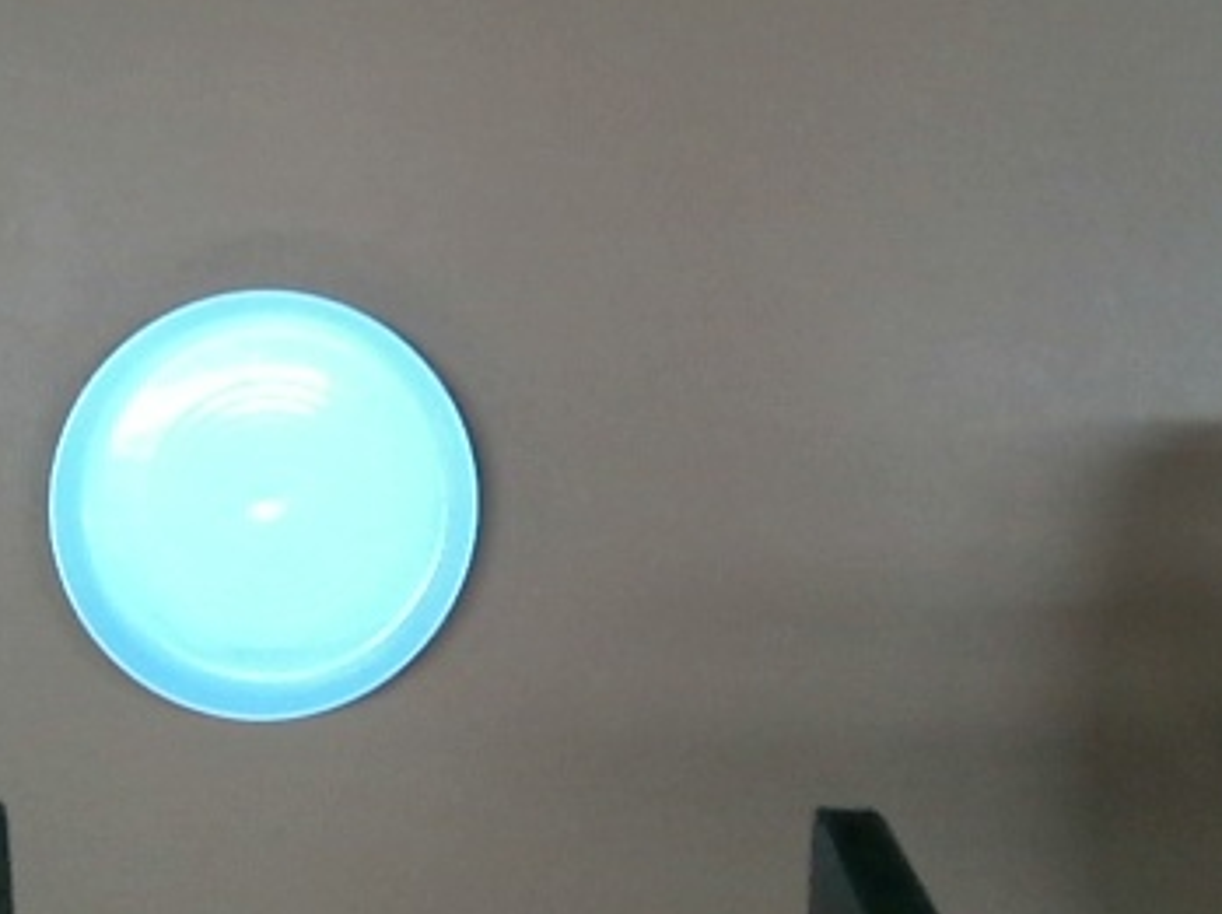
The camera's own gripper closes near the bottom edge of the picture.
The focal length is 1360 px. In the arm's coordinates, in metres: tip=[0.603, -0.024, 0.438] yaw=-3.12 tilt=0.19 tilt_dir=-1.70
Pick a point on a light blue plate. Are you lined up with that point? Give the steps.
Light blue plate: at (260, 488)
Where the gripper would land: (446, 618)
Gap right in the image ≈ -0.082 m
Gap up in the image ≈ 0.058 m
Image right, in the arm's axes = (cos(yaw), sin(yaw)) = (cos(-3.12), sin(-3.12)) = (-1.000, -0.022)
Image up, in the arm's axes = (-sin(yaw), cos(yaw)) = (0.022, -1.000)
Move = gap right * image right + gap up * image up = -0.082 * (-1.000, -0.022) + 0.058 * (0.022, -1.000) = (0.083, -0.056) m
Target = tip + move = (0.603, -0.024) + (0.083, -0.056) = (0.686, -0.080) m
Distance to move = sqrt(0.083^2 + (-0.056)^2) = 0.100 m
Lined up (within 0.02 m)? 0.100 >= 0.02, so no
